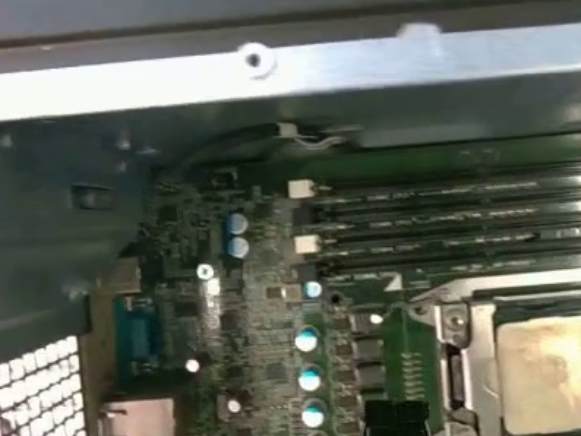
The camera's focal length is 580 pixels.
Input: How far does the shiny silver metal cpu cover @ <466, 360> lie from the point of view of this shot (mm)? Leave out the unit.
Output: 216
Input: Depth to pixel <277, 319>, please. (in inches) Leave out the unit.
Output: 9.1
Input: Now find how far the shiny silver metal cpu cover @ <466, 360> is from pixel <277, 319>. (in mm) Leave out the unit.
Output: 74
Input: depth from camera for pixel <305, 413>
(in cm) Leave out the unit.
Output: 22.0
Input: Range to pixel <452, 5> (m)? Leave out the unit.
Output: 0.076
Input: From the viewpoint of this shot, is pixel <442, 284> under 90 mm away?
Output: no
